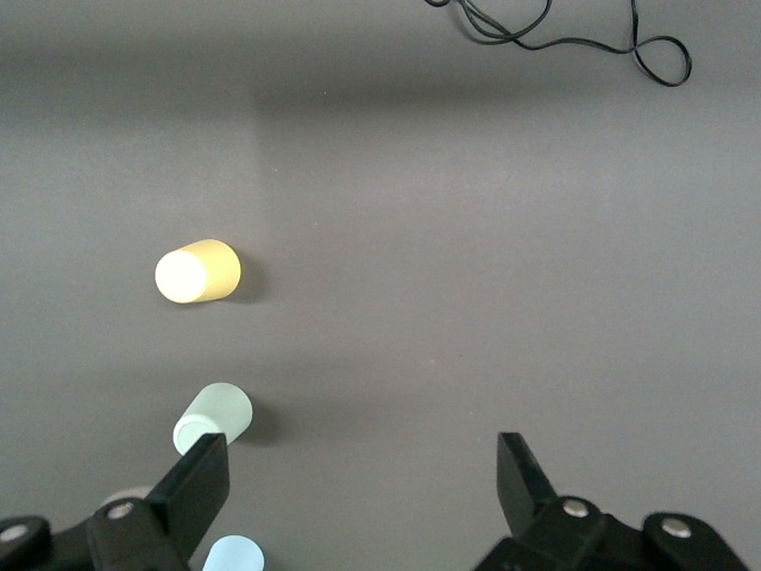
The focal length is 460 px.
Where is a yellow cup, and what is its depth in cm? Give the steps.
Location: (199, 273)
Edge pixels: (192, 242), (202, 300)
Size in the image = √((202 − 192)² + (300 − 242)²) = 59 px
Physical size ≈ 6.6 cm
Depth = focal length × physical size / size in the image = 460 × 6.6 / 59 = 51.5 cm
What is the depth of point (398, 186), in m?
0.563
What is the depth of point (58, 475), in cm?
61.0
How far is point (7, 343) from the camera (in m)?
0.586
